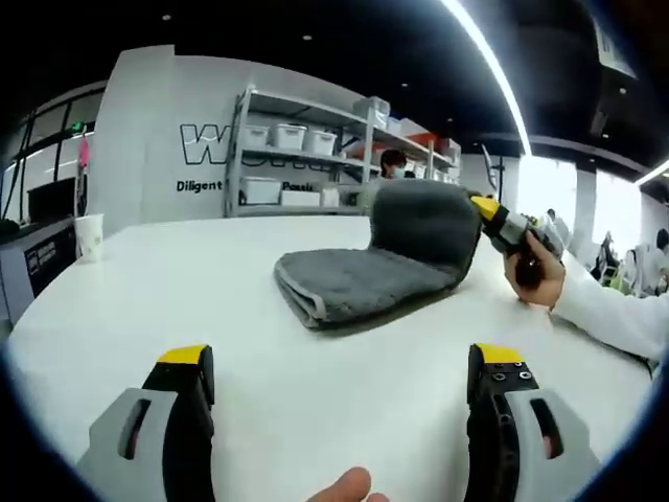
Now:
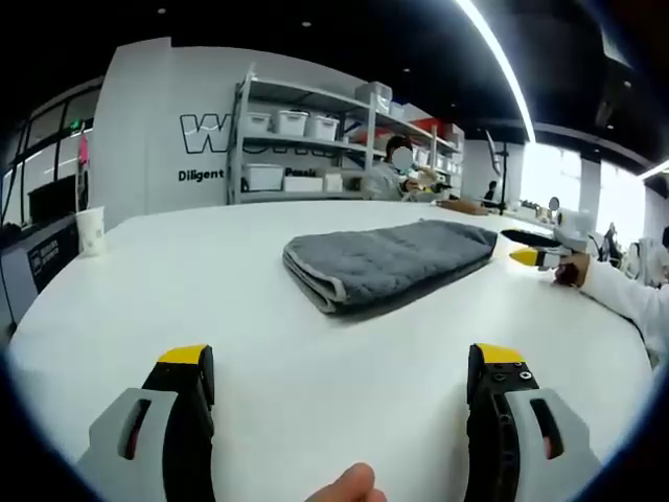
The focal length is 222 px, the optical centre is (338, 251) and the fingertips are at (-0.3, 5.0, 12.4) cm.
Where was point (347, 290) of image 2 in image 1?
[327, 307]
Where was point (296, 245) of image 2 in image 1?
[285, 261]
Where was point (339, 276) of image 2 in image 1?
[321, 294]
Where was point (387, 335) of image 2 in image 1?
[373, 349]
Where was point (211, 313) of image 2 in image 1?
[207, 324]
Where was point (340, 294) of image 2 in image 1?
[320, 312]
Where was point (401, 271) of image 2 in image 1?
[386, 289]
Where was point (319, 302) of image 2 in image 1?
[303, 318]
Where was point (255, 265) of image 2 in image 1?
[249, 279]
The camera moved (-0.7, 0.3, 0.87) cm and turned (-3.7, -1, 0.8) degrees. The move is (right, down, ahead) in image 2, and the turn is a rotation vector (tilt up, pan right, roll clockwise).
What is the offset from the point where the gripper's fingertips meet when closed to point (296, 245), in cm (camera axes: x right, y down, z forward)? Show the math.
Same point in image 1: (285, 261)
Lens distortion: small
With the camera's turn undone = (285, 261) rotated by (3.7, 1, -0.8) degrees = (289, 247)
Shift in x = 289 - 296 = -7 px, too small to triangulate
Depth by eye: about 26.9 cm
Right of the camera = (x - centre x) * depth / focal length = (296 - 338) * 26.9 / 222 = -5.1 cm
Down from the camera = (y - centre y) * depth / focal length = (245 - 251) * 26.9 / 222 = -0.7 cm
From the fingertips = (right, down, depth) - fingertips = (-5.1, -0.7, 26.9) - (-0.3, 5.0, 12.4) = (-4.8, -5.7, 14.5) cm
If I closed now, would that point be between the fingertips? no
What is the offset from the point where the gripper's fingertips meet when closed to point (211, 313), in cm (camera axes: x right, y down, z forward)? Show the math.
Same point in image 1: (207, 324)
Lens distortion: too large to triangulate
Depth by eye: about 16.2 cm
Right of the camera: about -10.9 cm
Down from the camera: about 5.3 cm
From the fingertips = (right, down, depth) - fingertips = (-10.9, 5.3, 16.2) - (-0.3, 5.0, 12.4) = (-10.6, 0.3, 3.8) cm
If I closed now, would that point be between the fingertips? no
